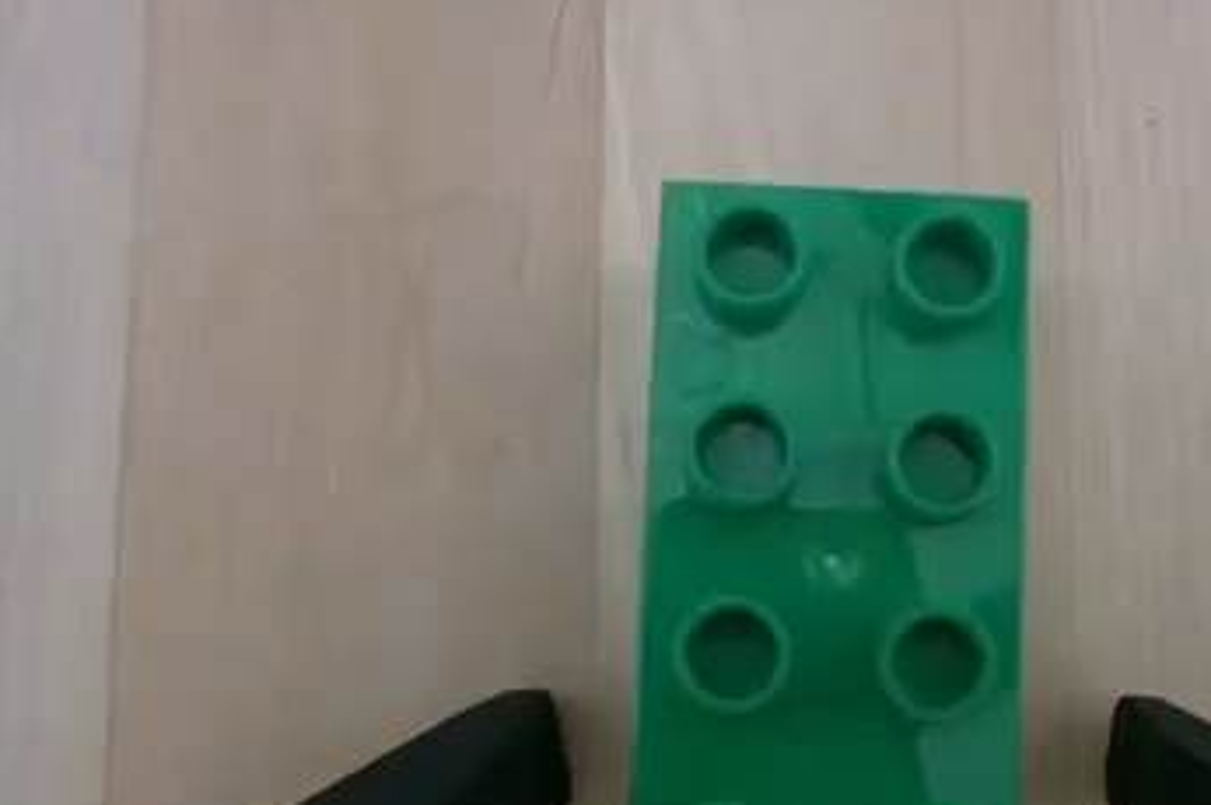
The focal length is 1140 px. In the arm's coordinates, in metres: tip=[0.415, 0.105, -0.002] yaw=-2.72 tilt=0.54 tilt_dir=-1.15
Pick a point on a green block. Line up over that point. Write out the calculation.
Green block: pixel (820, 572)
Going straight down, the gripper lands at: (833, 743)
Error right in the picture ~ -0.003 m
Error up in the picture ~ 0.013 m
Picture right, in the arm's axes = (cos(yaw), sin(yaw)) = (cos(-2.72), sin(-2.72)) = (-0.912, -0.409)
Picture up, in the arm's axes = (-sin(yaw), cos(yaw)) = (0.409, -0.912)
Move = error right * picture right + error up * picture up = -0.003 * (-0.912, -0.409) + 0.013 * (0.409, -0.912) = (0.008, -0.011) m
New position = tip + move = (0.415, 0.105) + (0.008, -0.011) = (0.423, 0.094) m
Distance to move = sqrt(0.008**2 + (-0.011)**2) = 0.014 m
Already lined up (within 0.02 m)? 0.014 < 0.02, so yes
